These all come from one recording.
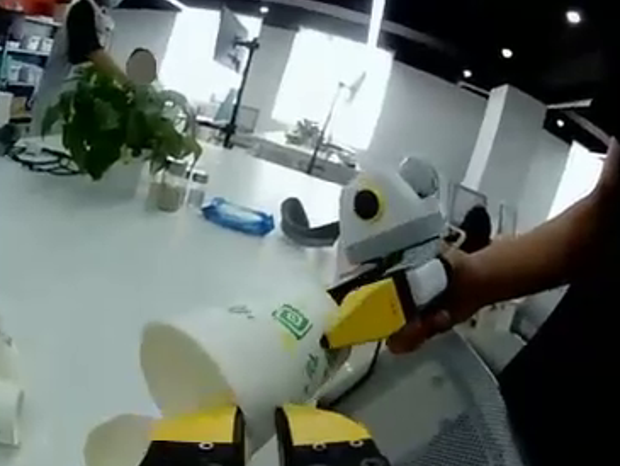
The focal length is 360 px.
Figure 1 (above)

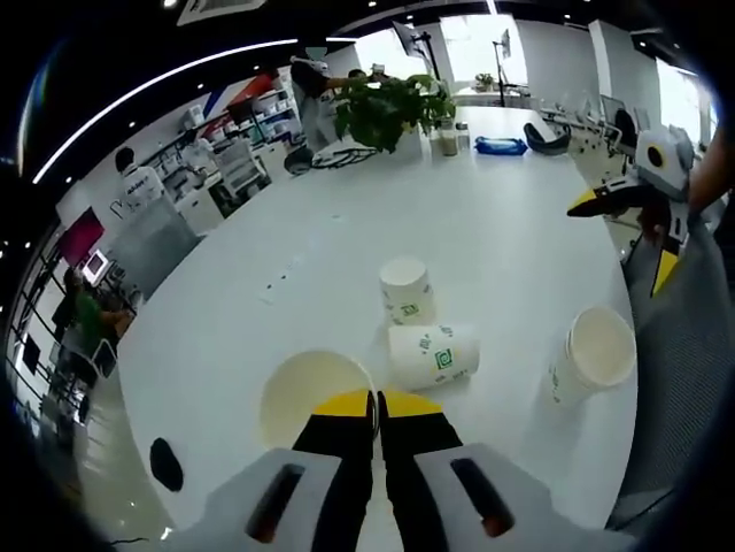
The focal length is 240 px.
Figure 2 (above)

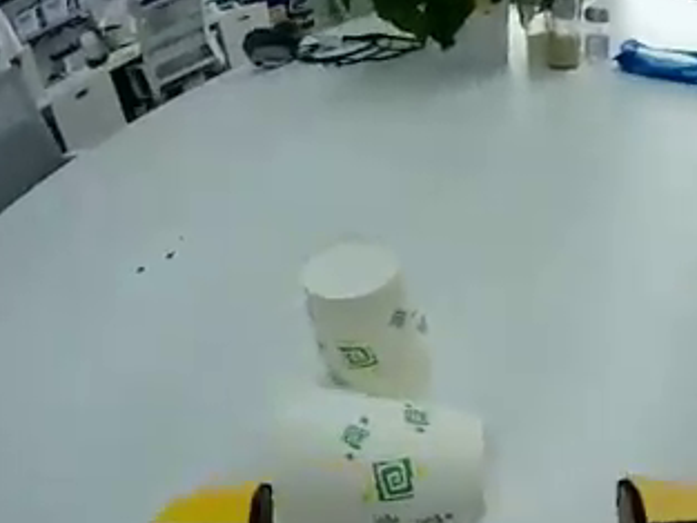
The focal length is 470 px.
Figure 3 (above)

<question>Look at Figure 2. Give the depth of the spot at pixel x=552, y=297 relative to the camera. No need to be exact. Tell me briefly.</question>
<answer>The spot at pixel x=552, y=297 sits about 0.3 metres away.</answer>
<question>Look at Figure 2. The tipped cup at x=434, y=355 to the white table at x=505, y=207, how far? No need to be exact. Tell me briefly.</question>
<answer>The distance is about 0.4 metres.</answer>
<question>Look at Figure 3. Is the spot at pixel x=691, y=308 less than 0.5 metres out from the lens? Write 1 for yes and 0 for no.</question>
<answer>1</answer>
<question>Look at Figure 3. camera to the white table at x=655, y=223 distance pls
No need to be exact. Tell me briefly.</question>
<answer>It's 0.3 metres away.</answer>
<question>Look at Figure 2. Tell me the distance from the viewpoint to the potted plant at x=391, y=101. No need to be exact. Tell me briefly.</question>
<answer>I'd estimate 0.6 metres.</answer>
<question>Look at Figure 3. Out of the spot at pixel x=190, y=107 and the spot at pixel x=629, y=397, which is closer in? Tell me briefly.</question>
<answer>The spot at pixel x=629, y=397 sits closer.</answer>
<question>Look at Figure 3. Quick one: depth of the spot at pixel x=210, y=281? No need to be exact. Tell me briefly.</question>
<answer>0.4 metres.</answer>
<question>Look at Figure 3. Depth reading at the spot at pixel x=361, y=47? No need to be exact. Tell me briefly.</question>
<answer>Its depth is about 0.9 metres.</answer>
